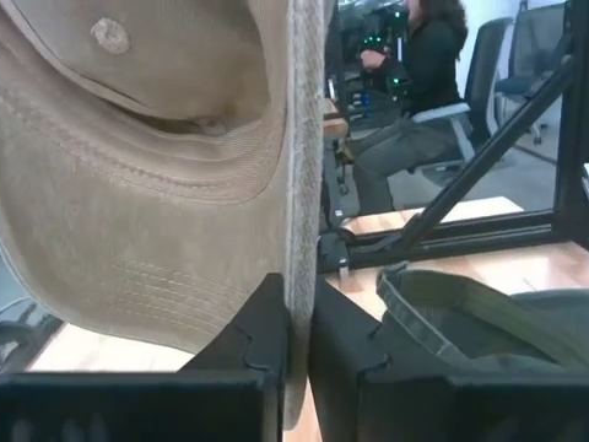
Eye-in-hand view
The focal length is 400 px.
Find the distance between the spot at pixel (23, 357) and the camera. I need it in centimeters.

About 49 centimeters.

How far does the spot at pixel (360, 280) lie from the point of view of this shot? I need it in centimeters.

About 56 centimeters.

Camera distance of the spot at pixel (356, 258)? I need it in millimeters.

About 592 millimeters.

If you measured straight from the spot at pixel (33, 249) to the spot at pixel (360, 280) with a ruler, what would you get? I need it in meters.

About 0.45 meters.

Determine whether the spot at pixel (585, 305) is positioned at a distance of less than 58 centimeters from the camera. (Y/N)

Y.

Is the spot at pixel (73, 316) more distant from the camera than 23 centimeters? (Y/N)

N.

